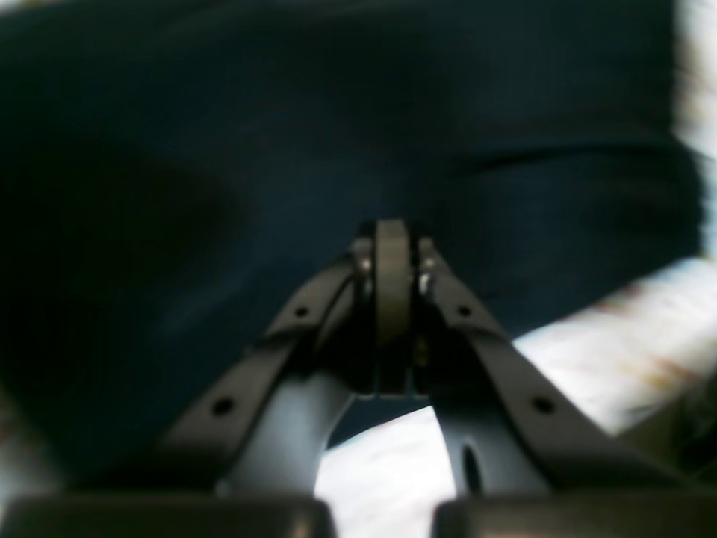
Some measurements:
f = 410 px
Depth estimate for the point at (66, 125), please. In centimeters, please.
14.3
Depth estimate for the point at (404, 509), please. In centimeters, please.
21.1
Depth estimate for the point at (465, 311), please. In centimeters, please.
8.6
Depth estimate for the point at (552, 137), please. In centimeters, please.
22.6
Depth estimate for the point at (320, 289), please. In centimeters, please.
9.5
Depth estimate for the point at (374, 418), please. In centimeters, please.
19.7
